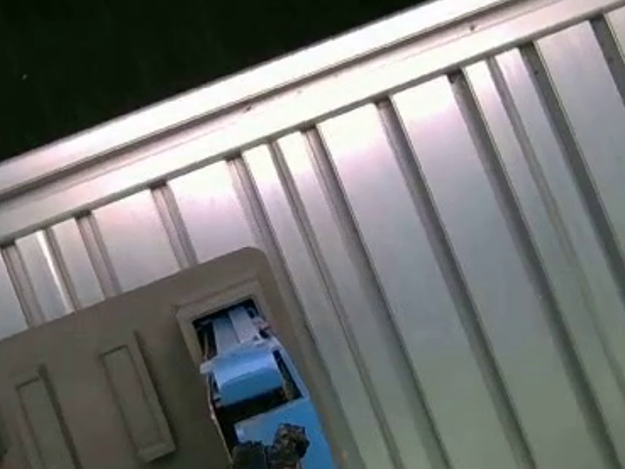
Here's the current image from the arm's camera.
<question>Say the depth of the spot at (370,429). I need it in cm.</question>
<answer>roughly 33.9 cm</answer>
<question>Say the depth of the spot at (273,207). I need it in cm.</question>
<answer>roughly 33.1 cm</answer>
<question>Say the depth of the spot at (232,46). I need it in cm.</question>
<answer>roughly 112.5 cm</answer>
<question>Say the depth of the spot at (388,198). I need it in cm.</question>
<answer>roughly 34.0 cm</answer>
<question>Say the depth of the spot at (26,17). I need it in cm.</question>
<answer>roughly 107.4 cm</answer>
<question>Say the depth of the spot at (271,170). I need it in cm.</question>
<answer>roughly 33.1 cm</answer>
